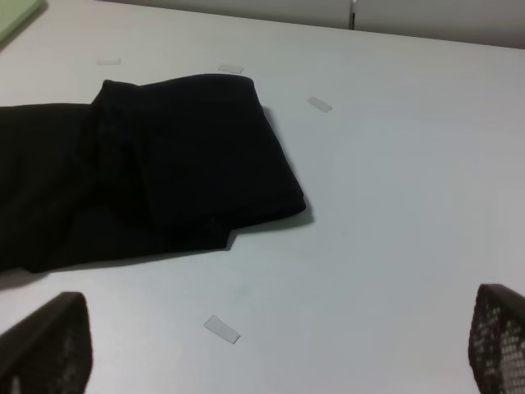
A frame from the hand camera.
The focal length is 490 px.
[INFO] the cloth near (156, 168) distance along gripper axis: 13.5 in
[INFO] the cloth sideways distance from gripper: 4.0 in left
